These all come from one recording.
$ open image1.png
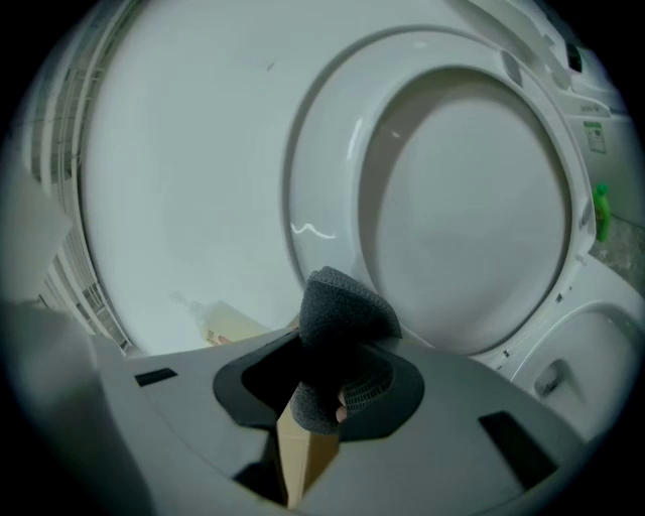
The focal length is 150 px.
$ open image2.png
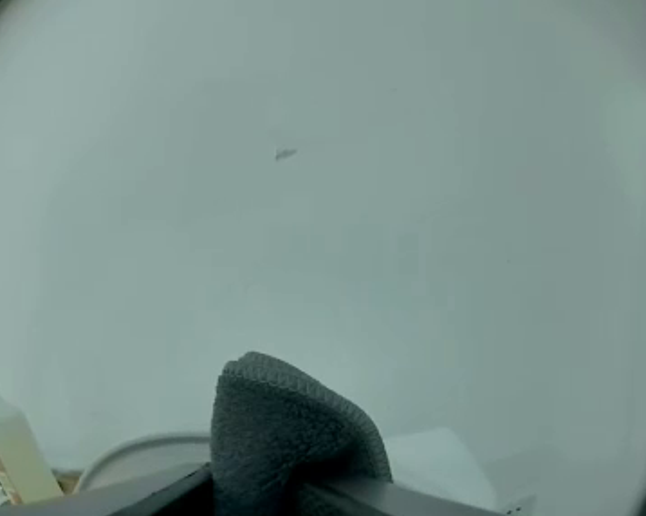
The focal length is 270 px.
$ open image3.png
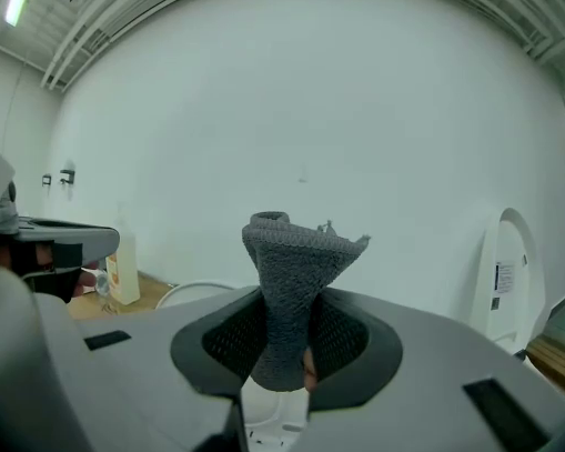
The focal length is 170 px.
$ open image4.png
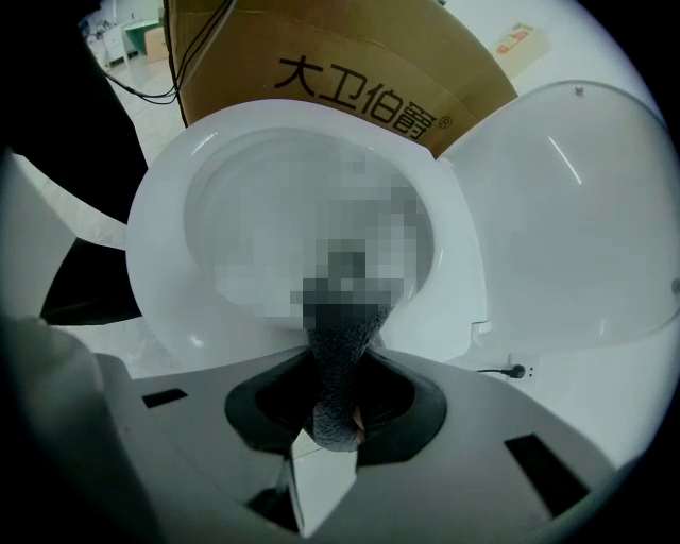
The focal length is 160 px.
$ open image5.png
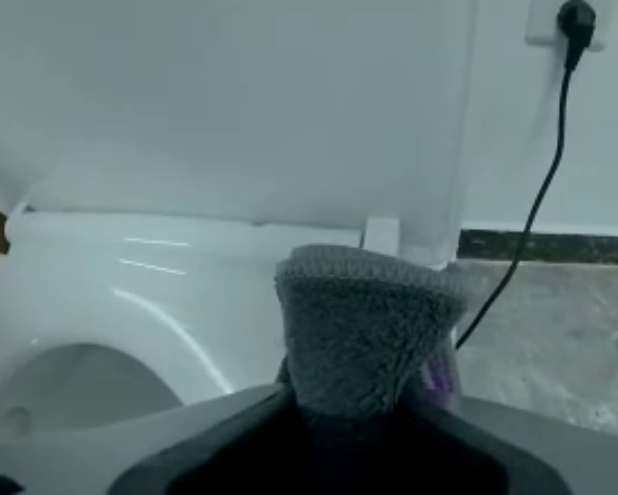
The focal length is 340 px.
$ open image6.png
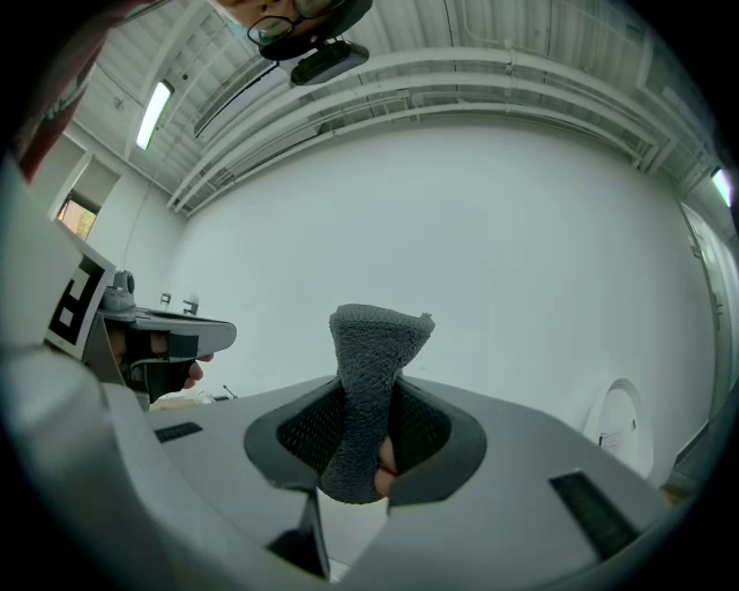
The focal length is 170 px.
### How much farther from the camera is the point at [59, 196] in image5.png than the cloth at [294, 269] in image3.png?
11.7 centimetres

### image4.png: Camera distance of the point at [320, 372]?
around 9.2 centimetres

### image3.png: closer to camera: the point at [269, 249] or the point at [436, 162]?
the point at [269, 249]

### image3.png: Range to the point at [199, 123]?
around 51.0 centimetres

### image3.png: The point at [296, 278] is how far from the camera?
around 8.8 centimetres

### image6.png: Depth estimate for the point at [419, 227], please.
around 68.2 centimetres

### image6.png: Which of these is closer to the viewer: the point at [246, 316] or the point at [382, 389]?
the point at [382, 389]

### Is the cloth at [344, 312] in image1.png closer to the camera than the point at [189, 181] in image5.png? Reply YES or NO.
YES

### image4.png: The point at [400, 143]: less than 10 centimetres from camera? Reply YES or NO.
NO

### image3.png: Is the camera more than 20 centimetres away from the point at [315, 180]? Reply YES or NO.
YES

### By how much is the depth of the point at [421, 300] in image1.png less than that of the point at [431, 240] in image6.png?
52.9 centimetres

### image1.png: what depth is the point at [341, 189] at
around 9.5 centimetres

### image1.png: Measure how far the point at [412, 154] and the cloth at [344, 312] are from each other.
around 11.6 centimetres

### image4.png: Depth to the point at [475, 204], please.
around 20.6 centimetres

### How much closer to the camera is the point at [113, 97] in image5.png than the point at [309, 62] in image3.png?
30.1 centimetres

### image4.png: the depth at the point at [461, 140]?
around 20.5 centimetres

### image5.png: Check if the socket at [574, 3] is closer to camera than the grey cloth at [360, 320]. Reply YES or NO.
NO

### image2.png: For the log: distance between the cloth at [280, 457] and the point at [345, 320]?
around 25.4 centimetres

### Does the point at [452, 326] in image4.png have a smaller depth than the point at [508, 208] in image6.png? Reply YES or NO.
YES

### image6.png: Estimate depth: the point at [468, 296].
around 54.4 centimetres

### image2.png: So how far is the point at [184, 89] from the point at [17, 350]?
around 63.9 centimetres

